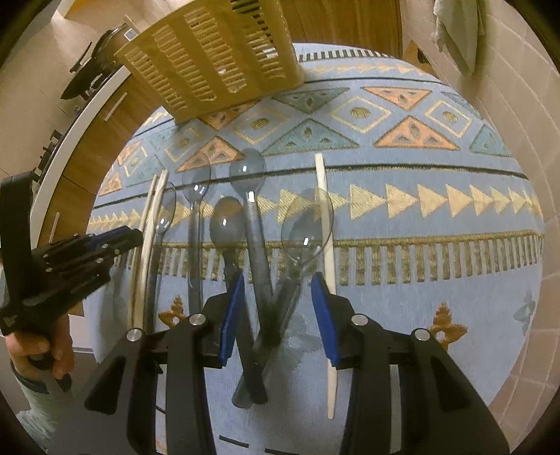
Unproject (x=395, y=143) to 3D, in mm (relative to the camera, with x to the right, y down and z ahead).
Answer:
(100, -74, 157)

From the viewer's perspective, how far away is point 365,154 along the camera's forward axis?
161 mm

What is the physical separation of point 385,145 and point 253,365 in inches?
7.97

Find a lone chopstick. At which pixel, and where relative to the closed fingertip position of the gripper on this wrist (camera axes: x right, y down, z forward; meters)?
(326,217), offset (0.032, -0.044, 0.024)

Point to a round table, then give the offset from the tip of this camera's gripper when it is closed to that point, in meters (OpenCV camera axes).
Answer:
(455, 315), offset (0.120, 0.023, -0.027)

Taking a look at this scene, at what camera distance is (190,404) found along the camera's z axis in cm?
3.9

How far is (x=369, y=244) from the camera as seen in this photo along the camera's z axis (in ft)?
0.453

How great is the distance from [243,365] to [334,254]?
0.104m

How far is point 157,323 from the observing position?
0.536 feet

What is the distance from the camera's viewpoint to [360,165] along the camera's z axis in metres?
0.160

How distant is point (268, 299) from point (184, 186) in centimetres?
14.4

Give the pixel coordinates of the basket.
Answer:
(217, 60)

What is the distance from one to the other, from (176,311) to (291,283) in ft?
0.343

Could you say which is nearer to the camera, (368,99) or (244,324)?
(244,324)

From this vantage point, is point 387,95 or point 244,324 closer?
point 244,324

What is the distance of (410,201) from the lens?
5.46 inches

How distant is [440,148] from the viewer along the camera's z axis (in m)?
0.143

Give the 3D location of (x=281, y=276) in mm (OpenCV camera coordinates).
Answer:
(1, 33, 148)

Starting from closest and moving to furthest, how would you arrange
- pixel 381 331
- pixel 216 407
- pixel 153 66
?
pixel 381 331
pixel 216 407
pixel 153 66

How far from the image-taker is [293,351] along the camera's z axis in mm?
128
